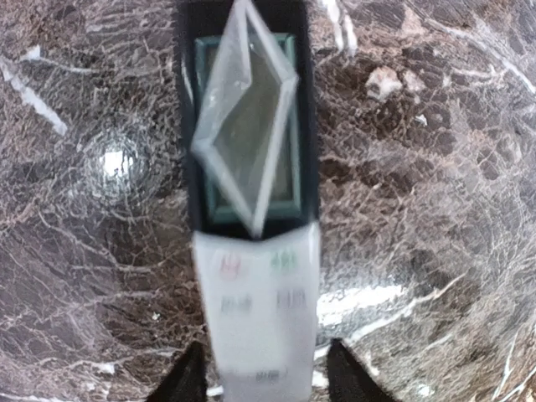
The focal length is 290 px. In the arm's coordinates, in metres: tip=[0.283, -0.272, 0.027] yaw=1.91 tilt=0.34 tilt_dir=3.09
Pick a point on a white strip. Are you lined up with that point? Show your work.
White strip: at (28, 96)
Spot straight below the gripper: (265, 344)
Error right in the image: about -0.094 m
Error up in the image: about 0.098 m
Image right, in the arm's axes = (cos(yaw), sin(yaw)) = (cos(1.91), sin(1.91)) = (-0.333, 0.943)
Image up, in the arm's axes = (-sin(yaw), cos(yaw)) = (-0.943, -0.333)
Move = error right * image right + error up * image up = -0.094 * (-0.333, 0.943) + 0.098 * (-0.943, -0.333) = (-0.061, -0.121) m
Goal = tip + move = (0.283, -0.272) + (-0.061, -0.121) = (0.222, -0.393) m
Length of the move = sqrt((-0.061)^2 + (-0.121)^2) = 0.136 m
Lined up (within 0.02 m)? 0.136 >= 0.02, so no
